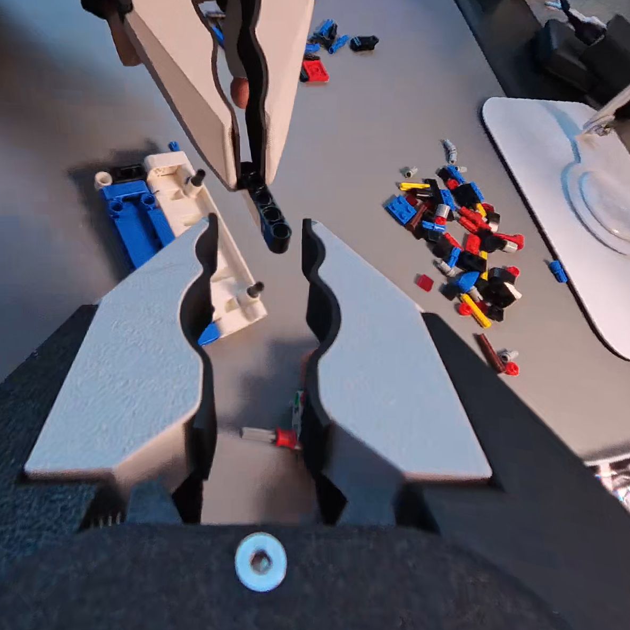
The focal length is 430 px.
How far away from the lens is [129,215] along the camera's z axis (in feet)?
0.64

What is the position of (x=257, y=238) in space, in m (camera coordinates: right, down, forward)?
(-0.033, -0.043, 0.228)

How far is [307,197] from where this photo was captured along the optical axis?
25.1cm

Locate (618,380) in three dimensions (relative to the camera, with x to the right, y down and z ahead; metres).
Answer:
(0.192, 0.039, 0.310)

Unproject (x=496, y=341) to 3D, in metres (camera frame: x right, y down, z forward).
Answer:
(0.107, 0.013, 0.277)

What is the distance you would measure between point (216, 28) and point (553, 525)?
28.0 centimetres

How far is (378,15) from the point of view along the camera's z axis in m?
0.34

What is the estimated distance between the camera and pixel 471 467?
0.07 metres

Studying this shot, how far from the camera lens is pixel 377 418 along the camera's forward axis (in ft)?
0.25

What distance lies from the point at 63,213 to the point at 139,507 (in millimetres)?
175

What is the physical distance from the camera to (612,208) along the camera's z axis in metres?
0.36

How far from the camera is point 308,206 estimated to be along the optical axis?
0.818 feet

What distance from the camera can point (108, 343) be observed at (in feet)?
0.27

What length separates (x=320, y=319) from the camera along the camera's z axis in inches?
4.26
